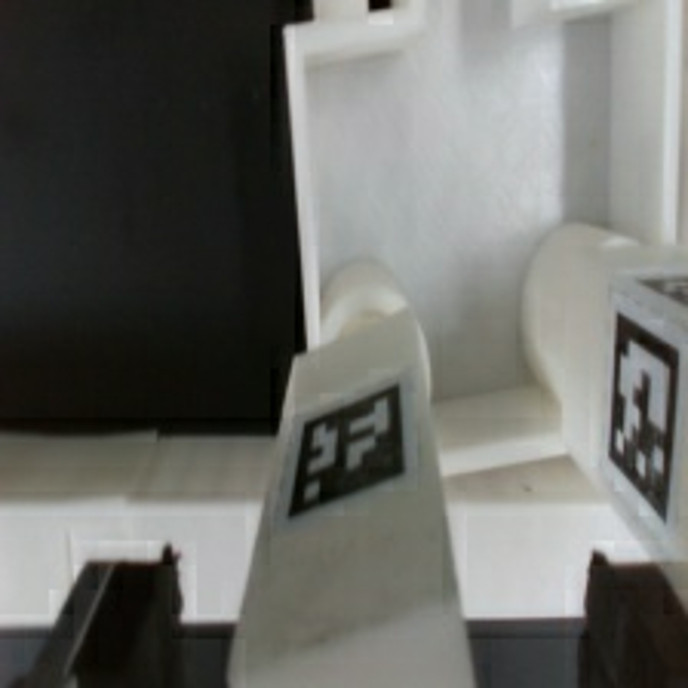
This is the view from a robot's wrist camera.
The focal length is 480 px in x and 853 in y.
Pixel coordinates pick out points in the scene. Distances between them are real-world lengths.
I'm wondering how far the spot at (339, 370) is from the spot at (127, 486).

7.1 cm

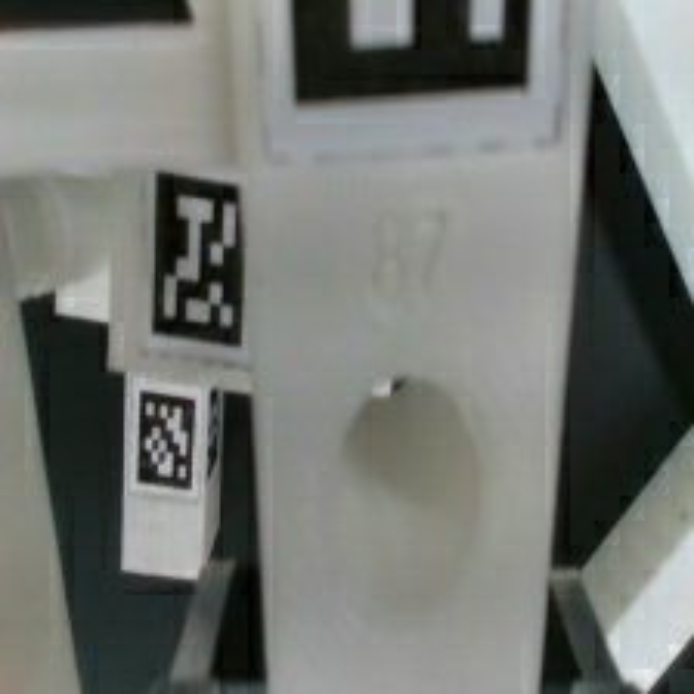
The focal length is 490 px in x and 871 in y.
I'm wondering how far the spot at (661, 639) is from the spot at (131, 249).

19.8 cm

